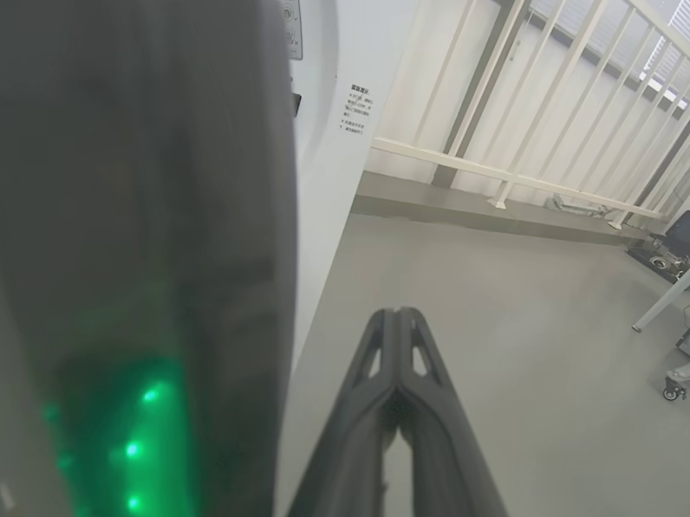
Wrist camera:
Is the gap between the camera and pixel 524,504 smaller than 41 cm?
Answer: no
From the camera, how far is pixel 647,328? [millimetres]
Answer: 1414 mm
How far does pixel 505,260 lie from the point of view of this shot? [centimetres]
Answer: 156.5 cm
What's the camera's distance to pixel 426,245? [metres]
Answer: 1.463 m
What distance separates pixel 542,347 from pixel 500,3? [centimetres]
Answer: 120.2 cm
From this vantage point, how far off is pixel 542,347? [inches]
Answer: 43.5 in
